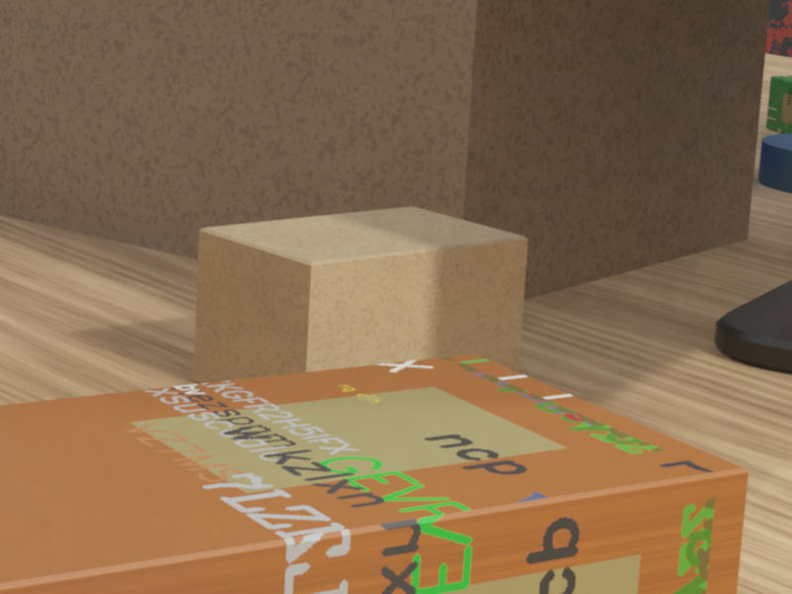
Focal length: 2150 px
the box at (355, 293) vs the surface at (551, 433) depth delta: 0.123 m.
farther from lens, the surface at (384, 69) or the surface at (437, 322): The surface at (384, 69).
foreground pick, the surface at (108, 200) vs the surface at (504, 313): The surface at (504, 313).
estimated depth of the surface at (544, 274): 0.728 m.
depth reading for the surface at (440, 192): 0.686 m.
